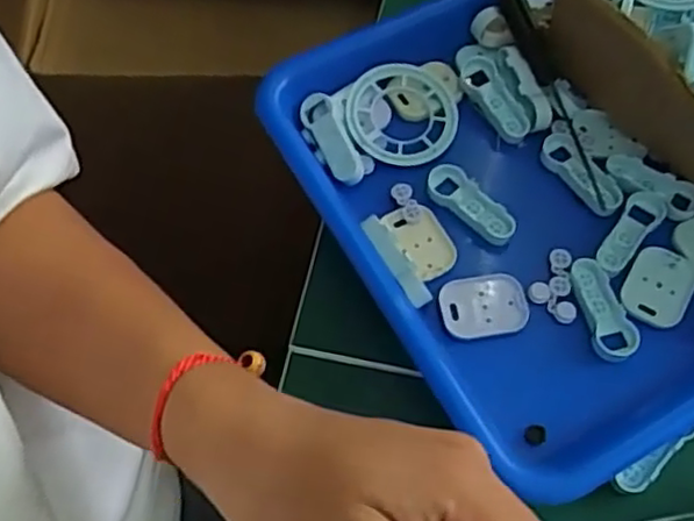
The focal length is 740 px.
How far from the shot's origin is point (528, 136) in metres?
0.389

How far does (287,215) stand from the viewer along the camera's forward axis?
1.585 feet

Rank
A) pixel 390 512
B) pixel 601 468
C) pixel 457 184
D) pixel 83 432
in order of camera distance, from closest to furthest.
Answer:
pixel 390 512, pixel 601 468, pixel 83 432, pixel 457 184

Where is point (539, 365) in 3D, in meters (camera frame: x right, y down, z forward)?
(0.088, 0.048, 0.334)

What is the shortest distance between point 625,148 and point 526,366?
0.133 metres

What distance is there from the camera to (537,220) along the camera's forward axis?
0.373 meters

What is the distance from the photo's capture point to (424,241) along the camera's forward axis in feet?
1.194

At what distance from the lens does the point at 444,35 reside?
0.413 metres

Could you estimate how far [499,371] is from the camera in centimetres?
33.0

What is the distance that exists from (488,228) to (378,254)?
2.47 inches

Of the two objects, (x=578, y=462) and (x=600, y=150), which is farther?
(x=600, y=150)

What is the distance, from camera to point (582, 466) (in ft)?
0.955

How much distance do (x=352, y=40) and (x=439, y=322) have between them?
0.156m

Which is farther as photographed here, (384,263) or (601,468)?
(384,263)

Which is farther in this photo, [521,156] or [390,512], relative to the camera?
[521,156]

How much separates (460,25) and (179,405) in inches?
10.58

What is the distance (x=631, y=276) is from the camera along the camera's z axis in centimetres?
34.9

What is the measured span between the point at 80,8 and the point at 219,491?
2.224 feet

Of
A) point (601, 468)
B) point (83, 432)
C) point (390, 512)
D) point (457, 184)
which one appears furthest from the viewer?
point (457, 184)

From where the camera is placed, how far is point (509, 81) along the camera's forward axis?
396 millimetres

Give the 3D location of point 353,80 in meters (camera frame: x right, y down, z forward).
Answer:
(0.004, -0.094, 0.399)

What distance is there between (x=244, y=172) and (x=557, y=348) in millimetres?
257

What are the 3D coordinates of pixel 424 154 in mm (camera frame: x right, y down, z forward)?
(40, -54, 385)
